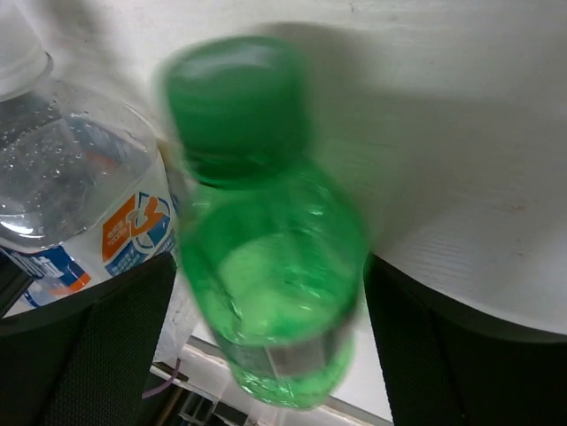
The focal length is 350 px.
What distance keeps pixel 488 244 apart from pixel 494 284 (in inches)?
0.88

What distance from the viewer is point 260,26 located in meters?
0.089

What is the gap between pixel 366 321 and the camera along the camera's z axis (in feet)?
0.635

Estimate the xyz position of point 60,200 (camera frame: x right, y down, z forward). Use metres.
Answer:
(-0.075, -0.006, 0.115)

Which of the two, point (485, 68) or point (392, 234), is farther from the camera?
point (392, 234)

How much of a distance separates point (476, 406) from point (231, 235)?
76 millimetres

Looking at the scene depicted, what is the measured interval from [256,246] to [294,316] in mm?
26

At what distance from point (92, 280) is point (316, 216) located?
0.297ft

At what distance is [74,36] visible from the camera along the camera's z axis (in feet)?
0.397

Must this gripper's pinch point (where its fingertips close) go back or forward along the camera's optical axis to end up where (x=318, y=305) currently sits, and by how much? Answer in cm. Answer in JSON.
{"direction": "back", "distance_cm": 3.5}

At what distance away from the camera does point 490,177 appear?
94mm

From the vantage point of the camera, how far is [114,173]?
0.419 feet

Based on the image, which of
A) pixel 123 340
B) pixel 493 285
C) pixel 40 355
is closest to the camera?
pixel 40 355

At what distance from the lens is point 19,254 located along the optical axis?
12.1cm

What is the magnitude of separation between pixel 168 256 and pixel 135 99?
0.063 metres

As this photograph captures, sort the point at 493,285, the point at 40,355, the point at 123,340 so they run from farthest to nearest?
the point at 493,285
the point at 123,340
the point at 40,355

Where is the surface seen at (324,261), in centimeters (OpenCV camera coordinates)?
(1.3, 1.4, 11.2)

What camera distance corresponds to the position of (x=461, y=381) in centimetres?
7.0

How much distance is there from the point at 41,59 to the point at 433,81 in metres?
0.114

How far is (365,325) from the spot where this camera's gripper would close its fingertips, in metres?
0.084

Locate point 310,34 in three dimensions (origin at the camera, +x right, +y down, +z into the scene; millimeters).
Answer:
(7, -46, 85)

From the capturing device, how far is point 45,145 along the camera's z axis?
11.6 cm

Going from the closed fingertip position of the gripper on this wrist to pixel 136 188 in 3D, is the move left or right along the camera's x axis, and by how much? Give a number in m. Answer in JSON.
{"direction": "left", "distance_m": 0.051}

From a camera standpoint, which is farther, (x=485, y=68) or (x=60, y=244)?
(x=60, y=244)

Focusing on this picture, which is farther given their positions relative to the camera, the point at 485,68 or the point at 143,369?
the point at 143,369

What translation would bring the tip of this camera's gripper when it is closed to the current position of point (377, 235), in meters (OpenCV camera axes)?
(0.042, -0.010, -0.017)

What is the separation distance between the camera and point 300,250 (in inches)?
4.34
